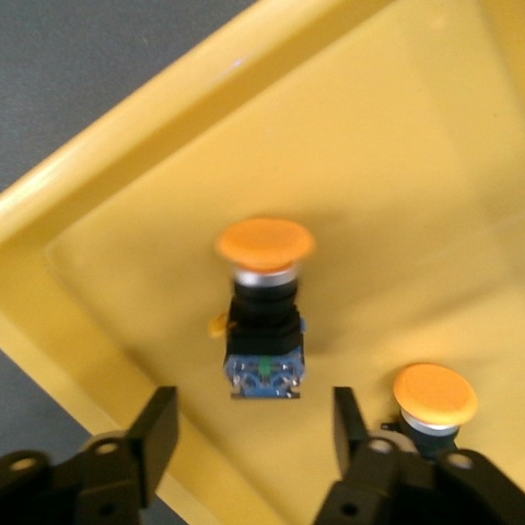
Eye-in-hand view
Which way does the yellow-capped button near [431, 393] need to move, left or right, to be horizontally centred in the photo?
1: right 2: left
2
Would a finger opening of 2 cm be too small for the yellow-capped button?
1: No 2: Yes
2
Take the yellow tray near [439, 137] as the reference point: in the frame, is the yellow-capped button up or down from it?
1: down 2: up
1
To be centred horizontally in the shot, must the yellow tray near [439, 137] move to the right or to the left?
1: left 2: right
1
